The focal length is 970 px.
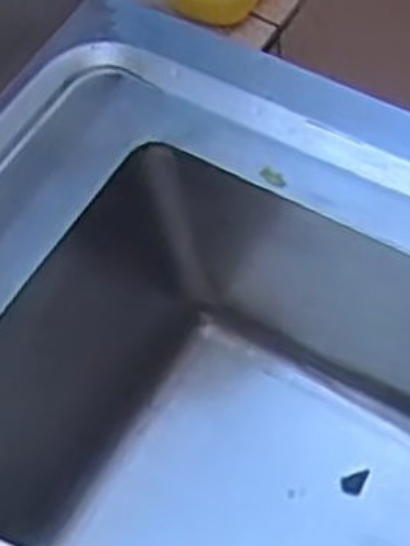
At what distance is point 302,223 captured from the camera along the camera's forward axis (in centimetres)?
54.1

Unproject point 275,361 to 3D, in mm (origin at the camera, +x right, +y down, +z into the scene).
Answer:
(52, 65, 731)

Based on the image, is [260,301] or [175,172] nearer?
[175,172]

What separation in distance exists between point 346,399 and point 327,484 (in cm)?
5.9

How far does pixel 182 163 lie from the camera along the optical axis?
55.9 cm

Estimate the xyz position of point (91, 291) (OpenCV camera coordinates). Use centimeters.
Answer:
(-8.4, 1.3, 74.0)

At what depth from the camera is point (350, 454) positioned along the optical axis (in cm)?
70.2

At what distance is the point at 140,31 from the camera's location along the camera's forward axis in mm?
578

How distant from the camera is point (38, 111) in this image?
563 mm

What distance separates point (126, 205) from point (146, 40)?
0.606 feet

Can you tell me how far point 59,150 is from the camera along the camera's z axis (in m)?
0.564

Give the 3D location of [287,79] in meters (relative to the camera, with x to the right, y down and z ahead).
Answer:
(0.047, -0.110, 0.545)

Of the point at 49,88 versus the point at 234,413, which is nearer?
the point at 49,88

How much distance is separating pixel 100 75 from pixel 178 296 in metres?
0.222

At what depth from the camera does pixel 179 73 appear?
56.3cm

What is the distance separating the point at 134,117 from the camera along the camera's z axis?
0.561m

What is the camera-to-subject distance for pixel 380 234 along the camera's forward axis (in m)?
0.506

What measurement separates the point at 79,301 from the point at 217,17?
0.238 meters

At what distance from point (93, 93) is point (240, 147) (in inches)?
3.92

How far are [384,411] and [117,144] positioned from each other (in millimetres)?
286
